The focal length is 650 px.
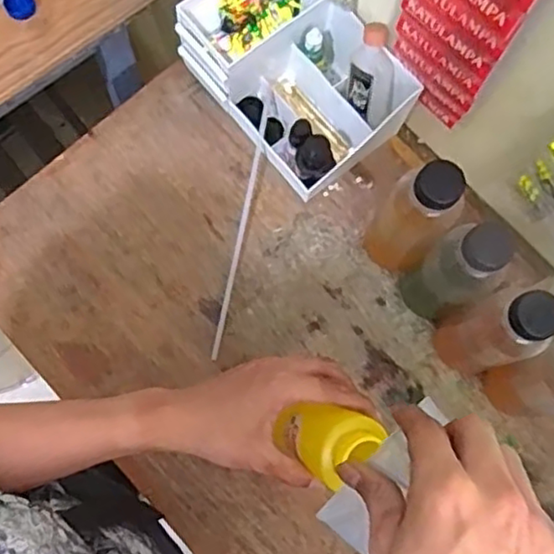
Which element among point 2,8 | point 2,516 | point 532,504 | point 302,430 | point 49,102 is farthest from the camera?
point 49,102

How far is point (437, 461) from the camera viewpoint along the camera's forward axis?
0.294 metres

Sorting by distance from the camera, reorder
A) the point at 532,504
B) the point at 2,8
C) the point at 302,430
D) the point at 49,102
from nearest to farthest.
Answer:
the point at 532,504, the point at 302,430, the point at 2,8, the point at 49,102

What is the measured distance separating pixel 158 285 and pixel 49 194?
0.539 feet

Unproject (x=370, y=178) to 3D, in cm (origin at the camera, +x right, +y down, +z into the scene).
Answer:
(10.5, -11.1, 75.8)

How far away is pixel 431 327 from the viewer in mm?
717

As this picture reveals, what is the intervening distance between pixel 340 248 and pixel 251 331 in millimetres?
135

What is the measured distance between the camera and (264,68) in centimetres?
73.7

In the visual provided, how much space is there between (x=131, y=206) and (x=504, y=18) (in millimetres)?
419

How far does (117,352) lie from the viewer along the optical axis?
2.262ft

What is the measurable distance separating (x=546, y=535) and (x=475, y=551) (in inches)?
1.58

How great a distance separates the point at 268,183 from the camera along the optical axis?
740 mm

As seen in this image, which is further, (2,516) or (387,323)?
(387,323)

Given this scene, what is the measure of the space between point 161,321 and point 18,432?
0.282 metres

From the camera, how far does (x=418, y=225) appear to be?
0.606 m

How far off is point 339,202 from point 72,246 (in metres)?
0.301

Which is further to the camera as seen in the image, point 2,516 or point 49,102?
point 49,102

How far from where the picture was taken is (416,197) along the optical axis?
1.940 feet

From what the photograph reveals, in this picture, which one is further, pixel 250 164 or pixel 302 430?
pixel 250 164

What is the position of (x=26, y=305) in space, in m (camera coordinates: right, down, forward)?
(-0.272, 0.031, 0.693)

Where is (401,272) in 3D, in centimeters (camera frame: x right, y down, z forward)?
(13.4, -0.3, 72.0)

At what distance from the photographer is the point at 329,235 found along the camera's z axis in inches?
28.99

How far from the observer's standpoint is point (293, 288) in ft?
2.378
